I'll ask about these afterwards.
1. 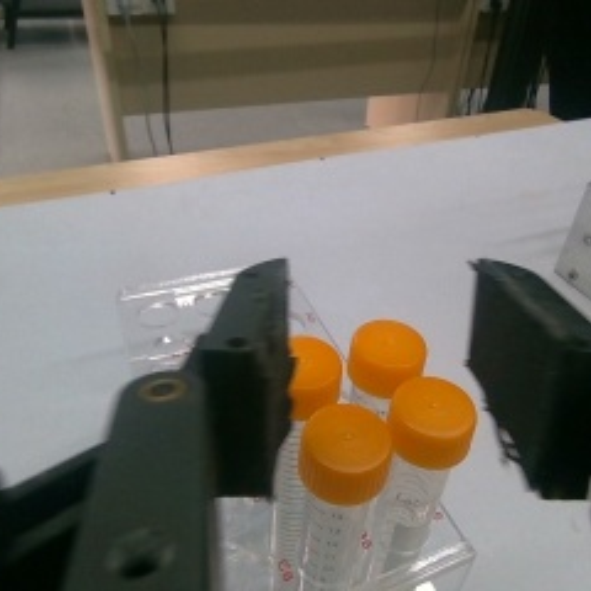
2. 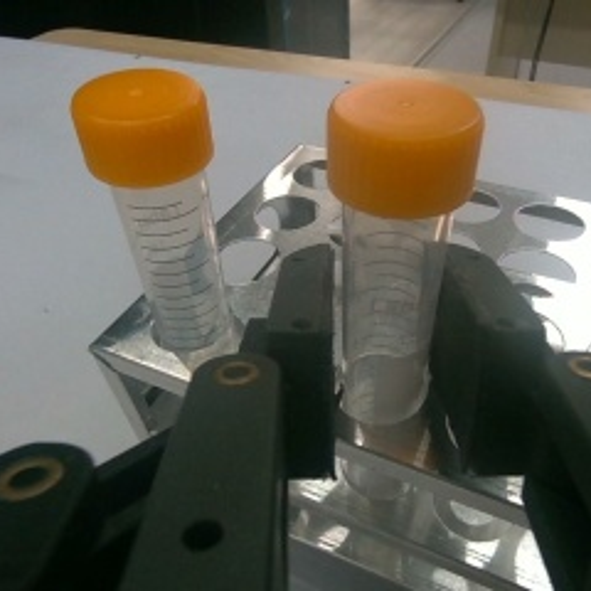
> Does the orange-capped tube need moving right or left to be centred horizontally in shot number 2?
left
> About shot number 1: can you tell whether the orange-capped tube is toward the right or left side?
right
